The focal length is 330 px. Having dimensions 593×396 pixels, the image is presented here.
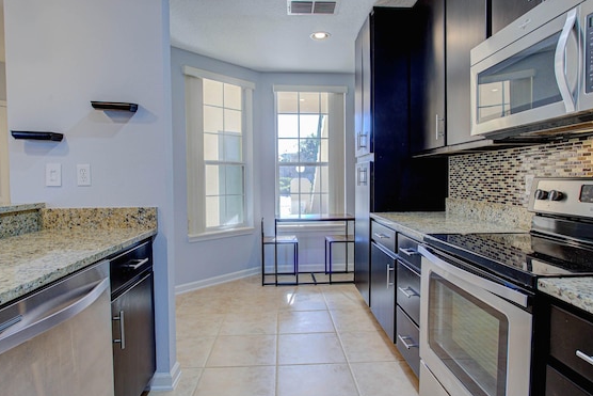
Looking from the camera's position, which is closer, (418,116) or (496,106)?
(496,106)

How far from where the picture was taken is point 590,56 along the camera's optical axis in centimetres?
97

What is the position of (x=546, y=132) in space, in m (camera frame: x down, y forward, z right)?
(-0.28, 1.37, 1.07)

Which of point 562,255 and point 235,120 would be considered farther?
point 235,120

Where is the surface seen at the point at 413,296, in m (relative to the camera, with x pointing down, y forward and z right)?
(0.54, 1.82, 0.65)

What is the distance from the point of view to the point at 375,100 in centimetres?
254

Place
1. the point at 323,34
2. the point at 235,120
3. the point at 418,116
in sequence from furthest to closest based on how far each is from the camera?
the point at 235,120
the point at 323,34
the point at 418,116

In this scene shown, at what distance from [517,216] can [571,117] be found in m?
0.79

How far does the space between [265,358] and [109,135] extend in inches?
66.7

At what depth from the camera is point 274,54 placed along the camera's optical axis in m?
3.60

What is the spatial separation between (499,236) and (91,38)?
7.70ft

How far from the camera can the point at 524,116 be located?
126 cm

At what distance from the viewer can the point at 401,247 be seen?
1.99m

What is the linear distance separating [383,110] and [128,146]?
1793 millimetres

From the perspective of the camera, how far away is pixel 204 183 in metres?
3.78

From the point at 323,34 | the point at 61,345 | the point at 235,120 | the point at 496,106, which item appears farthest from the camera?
the point at 235,120

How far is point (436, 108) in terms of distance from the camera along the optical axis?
2.14 metres

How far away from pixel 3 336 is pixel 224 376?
1.43 m

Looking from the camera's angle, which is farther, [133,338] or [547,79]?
[133,338]

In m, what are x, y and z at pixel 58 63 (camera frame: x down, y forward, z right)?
(-0.73, 1.84, -1.30)

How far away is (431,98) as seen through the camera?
222 cm

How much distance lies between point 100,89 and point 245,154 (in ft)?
7.71

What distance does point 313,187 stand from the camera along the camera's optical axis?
4368 millimetres
